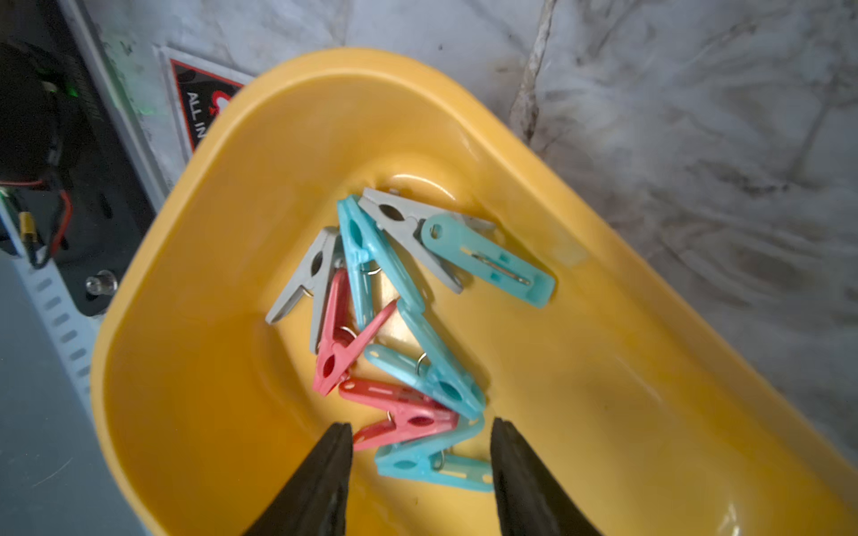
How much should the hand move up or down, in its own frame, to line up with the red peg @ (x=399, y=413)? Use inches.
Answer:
1.1 down
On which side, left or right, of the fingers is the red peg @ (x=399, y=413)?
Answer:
left
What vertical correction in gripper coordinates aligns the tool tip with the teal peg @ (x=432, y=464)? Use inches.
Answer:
1.9 down
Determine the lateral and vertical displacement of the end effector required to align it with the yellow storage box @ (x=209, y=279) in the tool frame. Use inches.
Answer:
3.1 left; 1.4 up
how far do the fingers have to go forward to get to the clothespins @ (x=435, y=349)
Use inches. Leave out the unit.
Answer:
1.4
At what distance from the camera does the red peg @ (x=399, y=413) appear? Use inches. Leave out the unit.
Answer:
5.3
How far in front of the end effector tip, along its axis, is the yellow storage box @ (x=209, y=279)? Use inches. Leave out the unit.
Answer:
1.3
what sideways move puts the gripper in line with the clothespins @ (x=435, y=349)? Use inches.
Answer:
0.2 right
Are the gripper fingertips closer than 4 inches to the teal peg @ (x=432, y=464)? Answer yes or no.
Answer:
Yes
